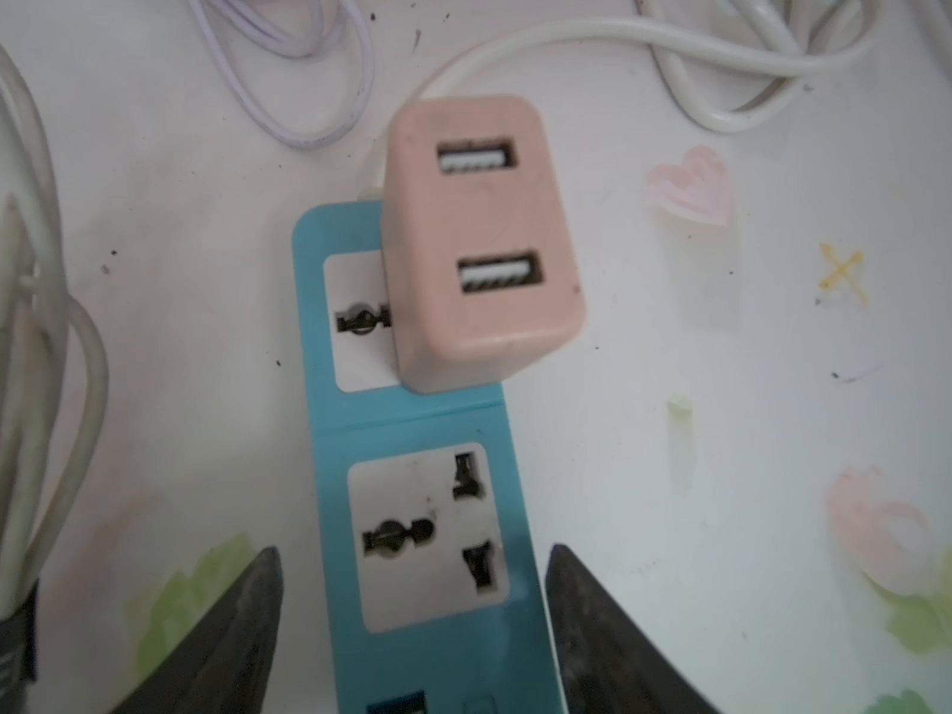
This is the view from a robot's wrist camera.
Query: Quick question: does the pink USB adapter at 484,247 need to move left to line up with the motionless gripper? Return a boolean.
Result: true
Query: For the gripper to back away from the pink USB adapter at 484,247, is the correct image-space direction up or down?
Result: down
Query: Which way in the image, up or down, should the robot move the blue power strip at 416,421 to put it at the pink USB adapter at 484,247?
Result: up
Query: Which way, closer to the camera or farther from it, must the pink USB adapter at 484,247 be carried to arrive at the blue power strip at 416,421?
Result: farther
